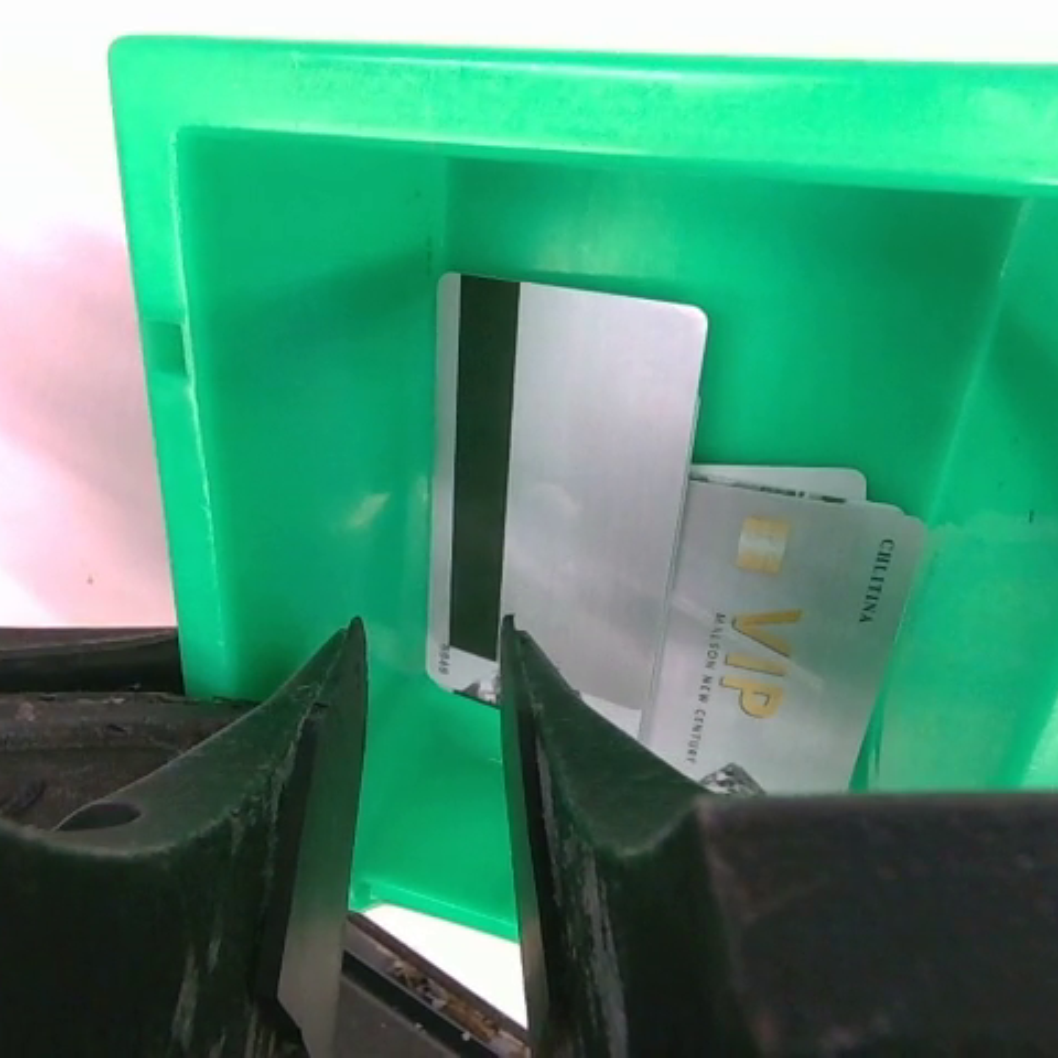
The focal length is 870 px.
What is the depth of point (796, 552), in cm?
16.9
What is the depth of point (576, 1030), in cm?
6.9
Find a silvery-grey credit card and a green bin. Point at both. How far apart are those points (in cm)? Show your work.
Silvery-grey credit card: at (565, 386), depth ≈ 17.1 cm
Green bin: at (918, 252), depth ≈ 14.1 cm
Offset in the image plane ≈ 5.7 cm
Depth offset = 17.1 - 14.1 = 3.0 cm
Straight-line distance = sqrt(offset in the image plane^2 + depth offset^2) = sqrt(5.7^2 + 3.0^2) = 6.4 cm
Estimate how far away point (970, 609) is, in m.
0.13
